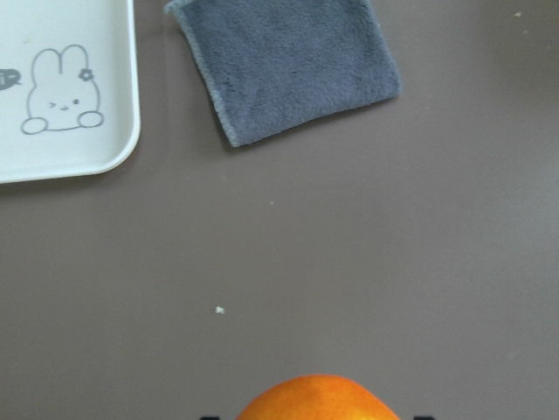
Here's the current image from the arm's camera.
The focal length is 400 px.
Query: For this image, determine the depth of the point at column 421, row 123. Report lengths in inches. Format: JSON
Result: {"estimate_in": 10.9}
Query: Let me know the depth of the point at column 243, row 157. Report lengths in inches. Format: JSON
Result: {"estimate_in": 11.1}
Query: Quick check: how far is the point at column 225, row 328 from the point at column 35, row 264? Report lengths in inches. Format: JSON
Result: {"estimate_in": 5.6}
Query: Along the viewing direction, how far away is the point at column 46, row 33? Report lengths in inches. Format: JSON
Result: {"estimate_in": 11.8}
